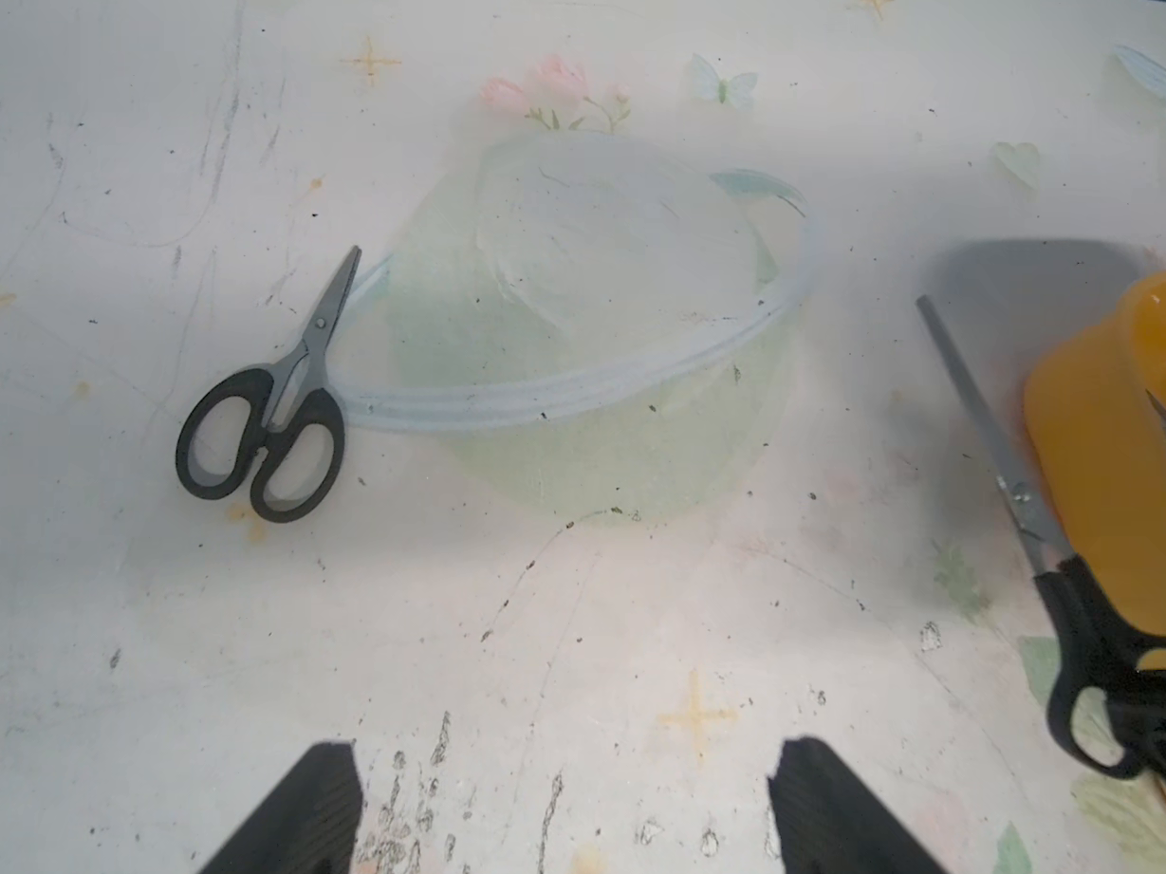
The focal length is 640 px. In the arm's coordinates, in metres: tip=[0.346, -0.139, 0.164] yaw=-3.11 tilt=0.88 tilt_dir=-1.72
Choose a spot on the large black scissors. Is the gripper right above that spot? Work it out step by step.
Large black scissors: pixel (258, 384)
Going straight down, the gripper lands at: (475, 698)
Gap right in the image ~ -0.092 m
Gap up in the image ~ 0.108 m
Image right, in the arm's axes = (cos(yaw), sin(yaw)) = (cos(-3.11), sin(-3.11)) = (-1.000, -0.032)
Image up, in the arm's axes = (-sin(yaw), cos(yaw)) = (0.032, -1.000)
Move = gap right * image right + gap up * image up = -0.092 * (-1.000, -0.032) + 0.108 * (0.032, -1.000) = (0.095, -0.105) m
New position = tip + move = (0.346, -0.139) + (0.095, -0.105) = (0.441, -0.244) m
Distance to move = sqrt(0.095**2 + (-0.105)**2) = 0.142 m
Lined up (within 0.02 m)? 0.142 >= 0.02, so no
